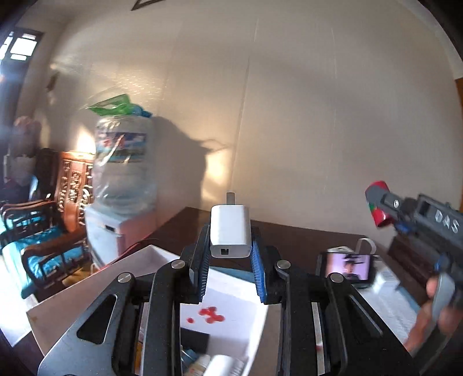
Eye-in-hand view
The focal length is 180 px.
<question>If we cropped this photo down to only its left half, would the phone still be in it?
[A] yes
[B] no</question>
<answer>B</answer>
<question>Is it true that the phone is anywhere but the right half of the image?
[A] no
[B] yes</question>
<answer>A</answer>
